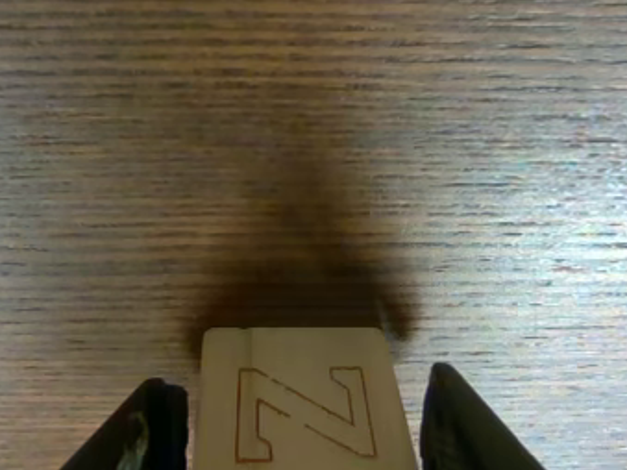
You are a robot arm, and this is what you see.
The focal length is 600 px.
How far does the camera sit from the spot at pixel (93, 408)? Measure in m. Digits only.
Answer: 0.108
From where the camera sits, does the spot at pixel (409, 456) lie nearer than the spot at pixel (572, 409)? True or false?
Answer: true
In this image, which is closer: the spot at pixel (161, 335) or the spot at pixel (6, 41)?
Answer: spot at pixel (6, 41)
Distance of the spot at pixel (180, 248) from the lens? Measure in m. Digits only.
Answer: 0.088
Please tell me the depth of the spot at pixel (19, 267) as seen from the camera. Measure in m. Digits only.
Answer: 0.088
The spot at pixel (180, 248) and the spot at pixel (572, 409): distance? Measure in m. Digits only.
Answer: 0.080
